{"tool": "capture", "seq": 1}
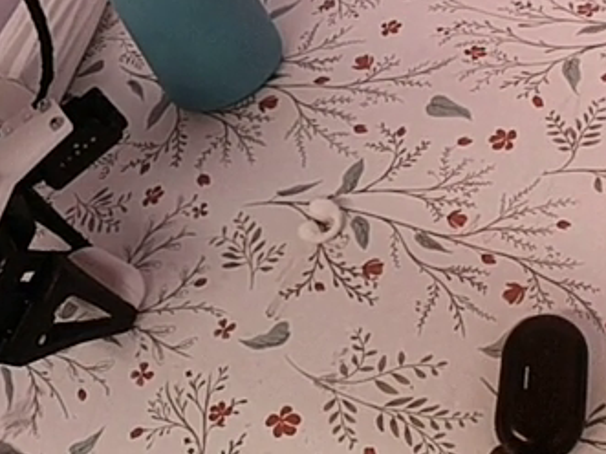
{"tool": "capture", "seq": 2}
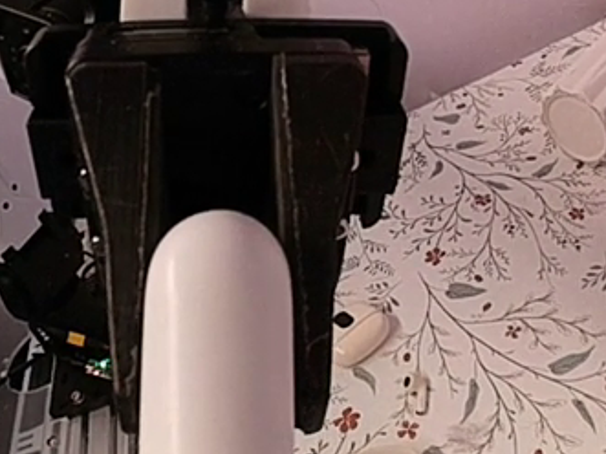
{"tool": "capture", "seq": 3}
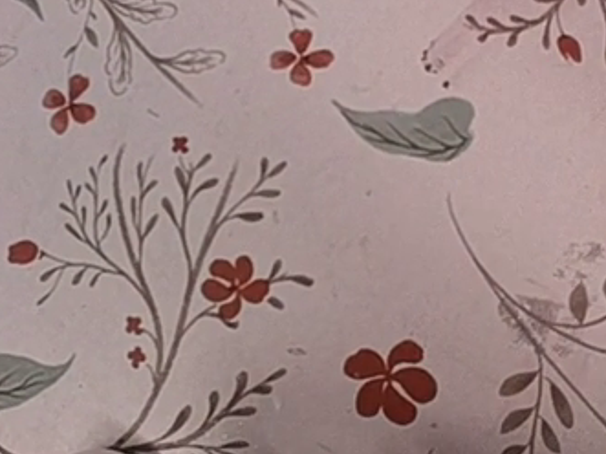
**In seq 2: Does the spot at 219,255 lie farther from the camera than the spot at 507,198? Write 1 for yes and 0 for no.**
0

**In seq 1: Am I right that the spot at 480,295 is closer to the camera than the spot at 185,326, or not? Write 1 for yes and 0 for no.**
1

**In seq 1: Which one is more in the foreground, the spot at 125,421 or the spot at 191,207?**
It looks like the spot at 125,421 is nearer.

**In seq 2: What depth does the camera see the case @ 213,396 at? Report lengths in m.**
Around 0.086 m.

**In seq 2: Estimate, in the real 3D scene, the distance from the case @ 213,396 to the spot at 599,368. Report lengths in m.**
It's about 0.369 m.

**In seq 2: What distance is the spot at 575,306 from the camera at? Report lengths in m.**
I'd estimate 0.426 m.

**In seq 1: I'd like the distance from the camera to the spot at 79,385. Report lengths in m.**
The spot at 79,385 sits about 0.351 m away.

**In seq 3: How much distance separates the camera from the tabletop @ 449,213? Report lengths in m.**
Looks like 0.119 m.

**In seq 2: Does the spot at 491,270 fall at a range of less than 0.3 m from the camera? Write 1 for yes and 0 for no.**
0

